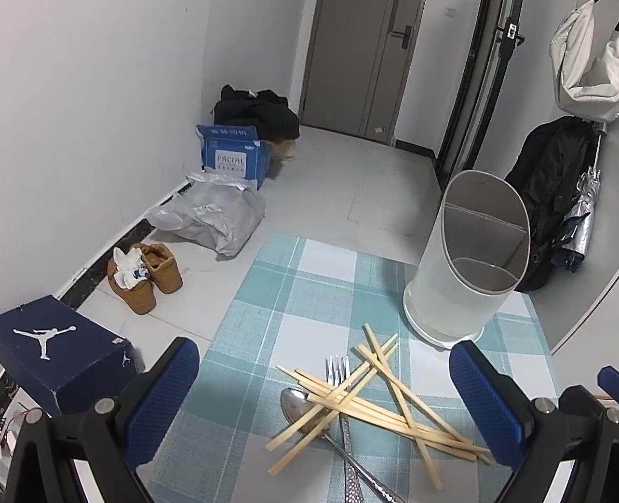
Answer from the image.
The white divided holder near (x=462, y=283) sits 9.7in from the camera.
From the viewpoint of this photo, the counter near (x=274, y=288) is 13.5in away.
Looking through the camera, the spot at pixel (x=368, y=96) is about 84.5in away.
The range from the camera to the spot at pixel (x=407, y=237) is 49.4in.
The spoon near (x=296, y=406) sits 9.1in from the camera.
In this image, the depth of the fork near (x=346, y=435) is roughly 8.5in.
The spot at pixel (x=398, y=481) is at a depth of 7.4in.
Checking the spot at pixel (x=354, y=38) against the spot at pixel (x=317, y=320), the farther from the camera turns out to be the spot at pixel (x=354, y=38).
